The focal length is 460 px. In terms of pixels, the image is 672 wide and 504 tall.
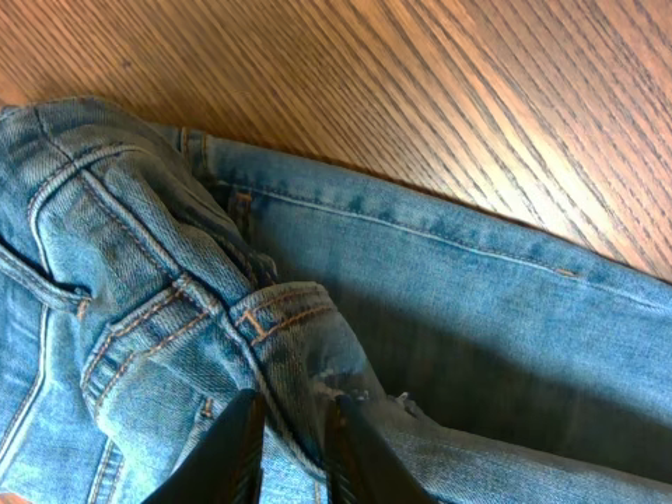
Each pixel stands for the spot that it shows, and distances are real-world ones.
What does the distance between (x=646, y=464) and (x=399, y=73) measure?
204mm

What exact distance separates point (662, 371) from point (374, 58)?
180mm

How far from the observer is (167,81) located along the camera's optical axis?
190 millimetres

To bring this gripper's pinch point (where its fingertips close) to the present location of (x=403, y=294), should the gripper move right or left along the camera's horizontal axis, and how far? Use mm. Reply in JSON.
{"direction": "right", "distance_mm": 38}

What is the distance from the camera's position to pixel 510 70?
0.184m

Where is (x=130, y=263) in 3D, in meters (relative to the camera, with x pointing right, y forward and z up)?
(-0.057, 0.122, -0.003)

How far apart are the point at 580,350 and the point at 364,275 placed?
0.098 meters

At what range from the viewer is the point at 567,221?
0.651 feet

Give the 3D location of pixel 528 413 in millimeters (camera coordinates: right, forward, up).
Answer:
(86, 210, -72)

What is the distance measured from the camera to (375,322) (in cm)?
20.5

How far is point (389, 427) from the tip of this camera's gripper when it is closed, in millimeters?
77

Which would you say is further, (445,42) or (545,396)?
(545,396)

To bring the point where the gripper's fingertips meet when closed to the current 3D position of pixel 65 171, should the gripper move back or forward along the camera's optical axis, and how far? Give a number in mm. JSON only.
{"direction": "forward", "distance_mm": 31}

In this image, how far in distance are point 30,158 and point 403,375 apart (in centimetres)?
16.8

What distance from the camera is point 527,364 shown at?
206 mm

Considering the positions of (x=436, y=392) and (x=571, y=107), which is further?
(x=436, y=392)

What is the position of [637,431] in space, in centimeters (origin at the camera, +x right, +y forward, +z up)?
(13.3, 21.1, -8.0)

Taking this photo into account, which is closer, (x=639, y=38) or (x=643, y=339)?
(x=639, y=38)

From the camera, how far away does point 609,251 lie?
0.201m

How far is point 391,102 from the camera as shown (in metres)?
0.189

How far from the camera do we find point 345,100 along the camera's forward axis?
0.622 ft

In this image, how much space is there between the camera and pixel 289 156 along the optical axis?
0.633 ft

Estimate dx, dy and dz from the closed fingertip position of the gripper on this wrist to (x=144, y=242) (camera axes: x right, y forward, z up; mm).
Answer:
(-44, 28, 37)
